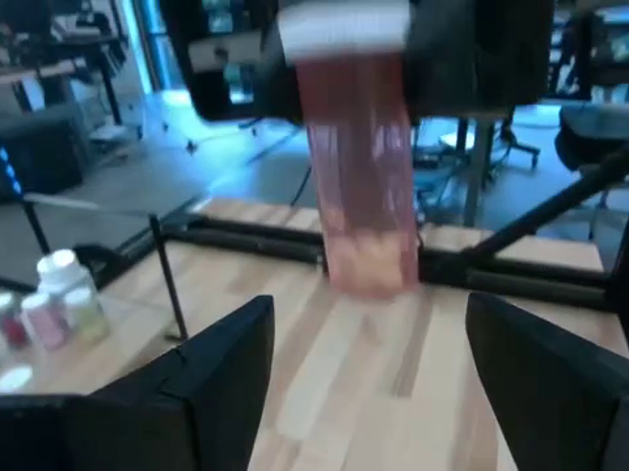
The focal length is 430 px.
[request] Determine whether pixel (524, 230) is positioned farther from the camera than pixel (176, 364).
[reply] yes
[request] how far is it pixel (524, 230) to pixel (110, 136)
Use a full sentence.
[reply] As the crow flies, pixel (524, 230) to pixel (110, 136) is 422.3 centimeters.
[request] Between pixel (252, 220) and pixel (176, 364), how far is it? Use a full sentence.
[reply] Pixel (176, 364) and pixel (252, 220) are 78.0 centimeters apart.
[request] Can you tell how far pixel (252, 220) is from the camera? Use a full sentence.
[reply] Seen from the camera, pixel (252, 220) lies at a depth of 84.1 centimeters.
[request] Work out whether pixel (279, 162) or pixel (617, 169) is the more distant one. Use a full sentence.
[reply] Comparing pixel (279, 162) with pixel (617, 169), the object at greater depth is pixel (279, 162).
[request] How far does pixel (74, 169) lie from the point of view of this shot? Use a full sentence.
[reply] Pixel (74, 169) is at a depth of 332.9 centimeters.
[request] If I'm looking through this camera, how far away is pixel (110, 136)? Use a full sentence.
[reply] Relative to the camera, pixel (110, 136) sits at a depth of 403.7 centimeters.
